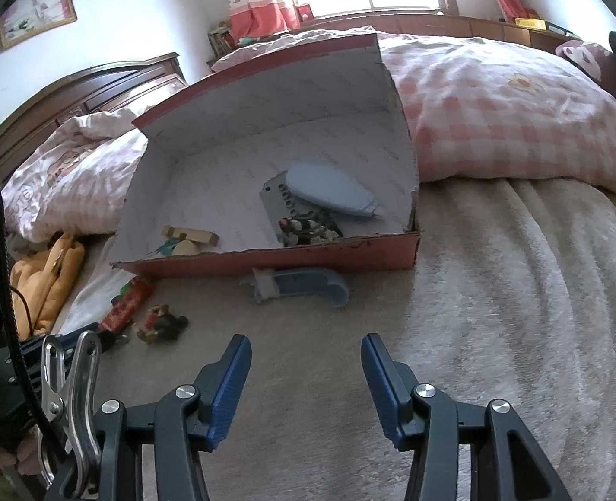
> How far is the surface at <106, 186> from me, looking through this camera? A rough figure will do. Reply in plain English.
The camera is separated from the surface at <106, 186> by 338 mm.
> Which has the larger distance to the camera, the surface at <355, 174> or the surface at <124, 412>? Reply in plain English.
Of the two, the surface at <355, 174> and the surface at <124, 412>, the farther is the surface at <355, 174>.
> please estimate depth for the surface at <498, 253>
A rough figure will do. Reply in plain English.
The depth at the surface at <498, 253> is 150 mm.
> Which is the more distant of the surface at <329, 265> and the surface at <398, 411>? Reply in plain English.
Looking at the surface at <329, 265> and the surface at <398, 411>, the one further back is the surface at <329, 265>.
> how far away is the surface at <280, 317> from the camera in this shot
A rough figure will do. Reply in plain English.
Relative to the camera, the surface at <280, 317> sits at a depth of 172 mm.
